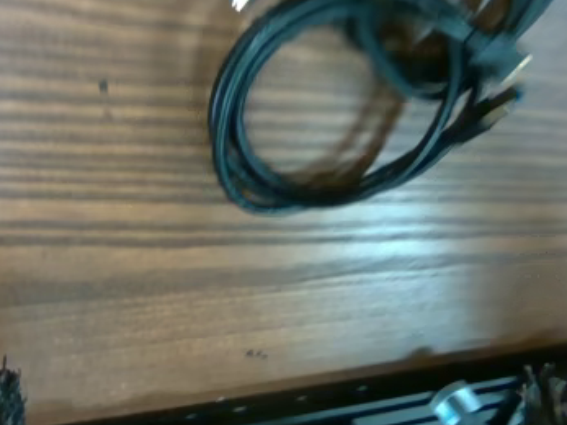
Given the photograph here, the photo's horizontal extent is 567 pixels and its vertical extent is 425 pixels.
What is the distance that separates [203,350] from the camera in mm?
280

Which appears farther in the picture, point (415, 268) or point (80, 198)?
point (415, 268)

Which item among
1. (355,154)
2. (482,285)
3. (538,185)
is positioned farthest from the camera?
(482,285)

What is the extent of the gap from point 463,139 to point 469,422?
223mm

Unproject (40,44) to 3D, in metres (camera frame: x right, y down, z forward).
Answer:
(-0.082, -0.056, 0.178)

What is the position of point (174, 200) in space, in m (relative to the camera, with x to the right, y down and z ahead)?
(-0.046, -0.005, 0.225)

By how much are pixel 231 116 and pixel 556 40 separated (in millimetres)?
158

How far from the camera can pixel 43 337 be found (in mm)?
243

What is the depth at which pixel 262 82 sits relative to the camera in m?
0.21

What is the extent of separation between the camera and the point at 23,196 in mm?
204

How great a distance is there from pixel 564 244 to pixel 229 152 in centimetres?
23.3

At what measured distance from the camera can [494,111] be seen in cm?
21.5

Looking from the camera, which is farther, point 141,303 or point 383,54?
point 141,303

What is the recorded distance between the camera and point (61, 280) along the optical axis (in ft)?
0.75

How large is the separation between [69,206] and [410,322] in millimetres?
209

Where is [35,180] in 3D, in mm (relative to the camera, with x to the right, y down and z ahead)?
(-95, -12, 202)

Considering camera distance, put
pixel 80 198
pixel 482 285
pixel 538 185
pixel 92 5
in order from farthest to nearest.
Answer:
pixel 482 285
pixel 538 185
pixel 80 198
pixel 92 5

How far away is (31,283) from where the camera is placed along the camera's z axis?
0.23 meters

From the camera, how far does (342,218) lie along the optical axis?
260mm

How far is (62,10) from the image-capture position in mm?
174

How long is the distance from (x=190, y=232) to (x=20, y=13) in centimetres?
10.8

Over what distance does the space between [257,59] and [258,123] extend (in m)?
0.03

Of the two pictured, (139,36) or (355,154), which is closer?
(139,36)
